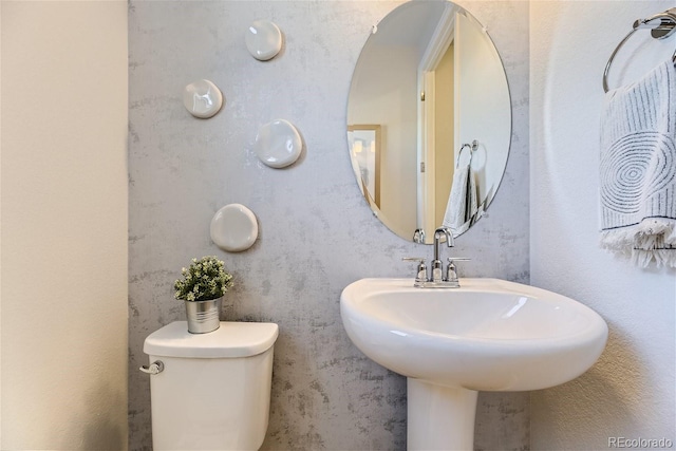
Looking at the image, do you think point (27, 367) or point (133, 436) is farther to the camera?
point (133, 436)

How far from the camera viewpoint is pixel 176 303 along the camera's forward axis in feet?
3.49

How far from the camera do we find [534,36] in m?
1.04

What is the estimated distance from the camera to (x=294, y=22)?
3.46ft

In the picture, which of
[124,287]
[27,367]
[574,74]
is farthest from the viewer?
[124,287]

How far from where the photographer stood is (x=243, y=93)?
106 cm

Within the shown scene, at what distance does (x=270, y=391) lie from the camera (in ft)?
3.39

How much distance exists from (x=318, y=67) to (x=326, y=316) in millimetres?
843

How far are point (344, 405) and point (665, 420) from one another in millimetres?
791

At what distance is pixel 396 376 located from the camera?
3.46ft

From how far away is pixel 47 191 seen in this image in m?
0.77

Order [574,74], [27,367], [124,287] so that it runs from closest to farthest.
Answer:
[27,367]
[574,74]
[124,287]

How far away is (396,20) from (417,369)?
107cm

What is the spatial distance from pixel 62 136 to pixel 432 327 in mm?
1120

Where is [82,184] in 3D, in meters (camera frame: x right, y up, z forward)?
(-0.72, 0.12, 0.88)

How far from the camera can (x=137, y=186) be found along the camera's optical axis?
3.48 feet

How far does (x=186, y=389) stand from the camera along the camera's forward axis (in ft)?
2.73

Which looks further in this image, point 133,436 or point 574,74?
point 133,436

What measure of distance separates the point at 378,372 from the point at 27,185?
3.57 feet

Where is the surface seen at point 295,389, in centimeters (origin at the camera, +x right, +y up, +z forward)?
(-14, -55, 105)

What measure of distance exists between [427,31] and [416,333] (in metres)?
1.01

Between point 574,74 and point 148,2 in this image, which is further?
point 148,2

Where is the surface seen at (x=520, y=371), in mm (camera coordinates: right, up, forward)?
(305, -244, 521)
